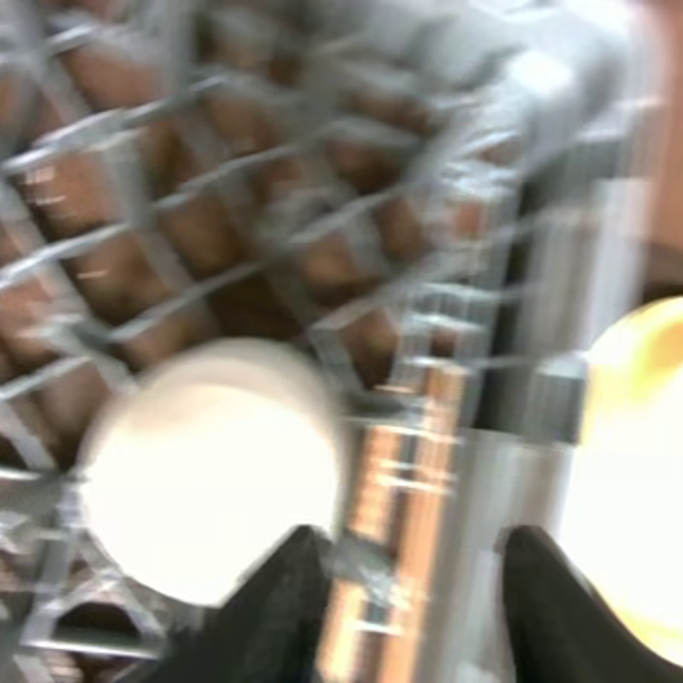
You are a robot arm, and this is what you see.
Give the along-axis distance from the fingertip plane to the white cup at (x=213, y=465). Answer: 4.4 cm.
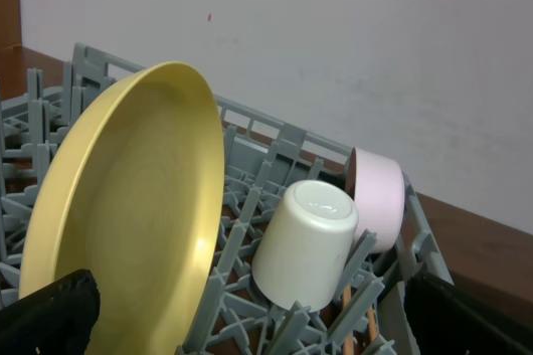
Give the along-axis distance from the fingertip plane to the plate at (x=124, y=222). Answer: 8.3 cm.
